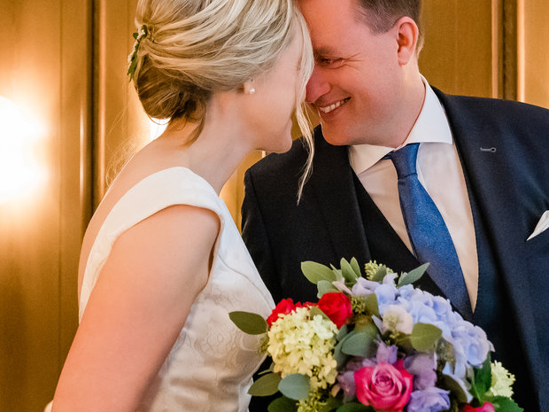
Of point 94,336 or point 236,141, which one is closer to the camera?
point 94,336

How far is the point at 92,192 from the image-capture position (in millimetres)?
5181

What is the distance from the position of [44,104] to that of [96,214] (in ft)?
12.1

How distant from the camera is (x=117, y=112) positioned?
5.01 metres

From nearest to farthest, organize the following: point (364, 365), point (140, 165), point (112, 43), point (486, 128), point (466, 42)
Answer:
point (364, 365)
point (140, 165)
point (486, 128)
point (466, 42)
point (112, 43)

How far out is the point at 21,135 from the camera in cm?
537

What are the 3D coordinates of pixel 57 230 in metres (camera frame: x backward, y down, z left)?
(-5.26, 0.13, 1.11)

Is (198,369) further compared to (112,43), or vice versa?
(112,43)

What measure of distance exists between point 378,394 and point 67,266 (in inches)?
157

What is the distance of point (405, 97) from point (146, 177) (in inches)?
25.4

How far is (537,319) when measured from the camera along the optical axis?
1961 millimetres

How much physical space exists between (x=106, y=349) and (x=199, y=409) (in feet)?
0.96

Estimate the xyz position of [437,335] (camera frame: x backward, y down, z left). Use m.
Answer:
(-1.46, 0.18, -0.23)

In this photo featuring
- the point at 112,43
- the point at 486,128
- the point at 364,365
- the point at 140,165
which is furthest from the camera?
the point at 112,43

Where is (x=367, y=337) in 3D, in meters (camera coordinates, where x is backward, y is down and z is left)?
(-1.50, 0.19, -0.13)

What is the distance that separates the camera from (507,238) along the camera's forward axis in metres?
1.94

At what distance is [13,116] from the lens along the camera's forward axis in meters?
5.39

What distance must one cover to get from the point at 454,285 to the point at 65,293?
354 cm

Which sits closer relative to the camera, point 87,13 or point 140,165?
point 140,165

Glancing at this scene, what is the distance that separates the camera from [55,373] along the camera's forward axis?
5.21 metres

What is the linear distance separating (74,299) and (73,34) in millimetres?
1340

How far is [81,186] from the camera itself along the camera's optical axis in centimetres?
518

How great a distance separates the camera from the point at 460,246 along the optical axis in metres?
2.01
